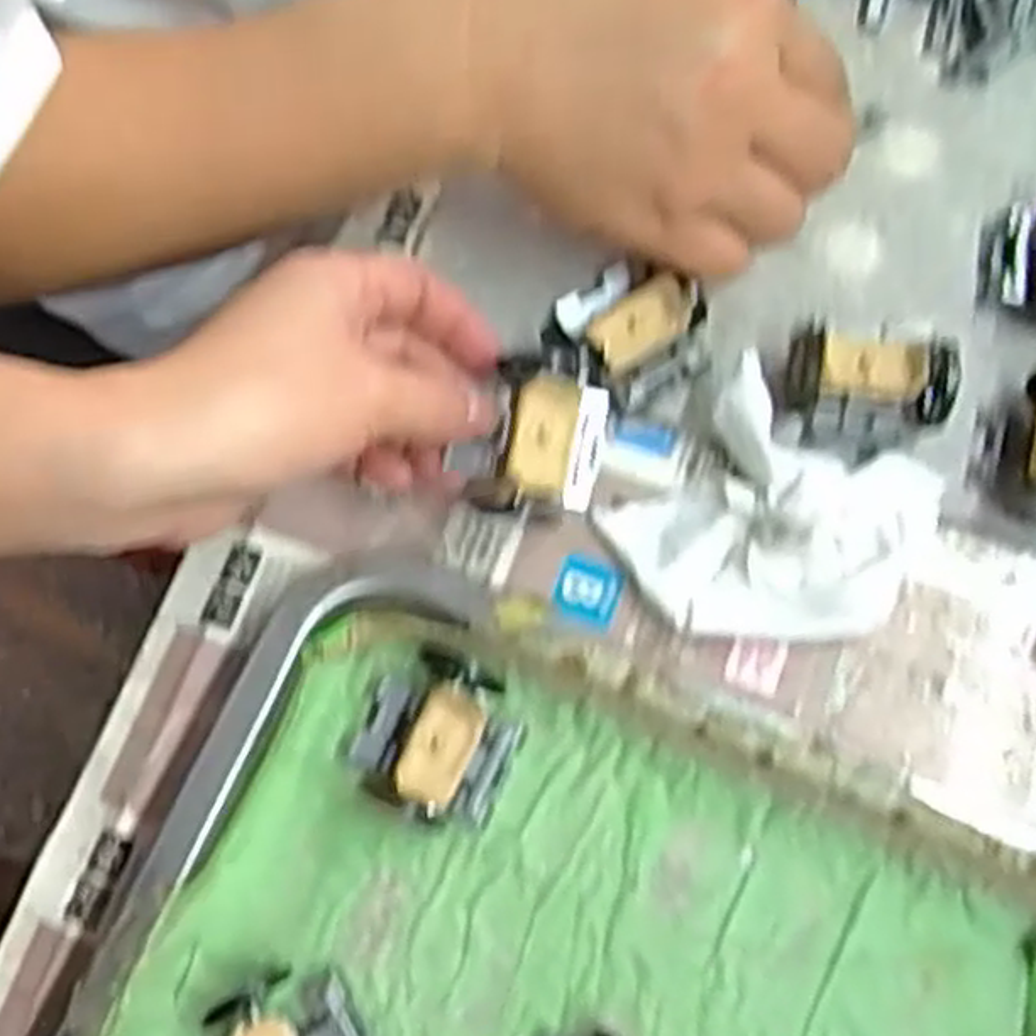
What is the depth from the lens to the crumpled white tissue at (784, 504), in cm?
36.4
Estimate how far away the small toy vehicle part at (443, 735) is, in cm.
34.5
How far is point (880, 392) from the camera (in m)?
0.360
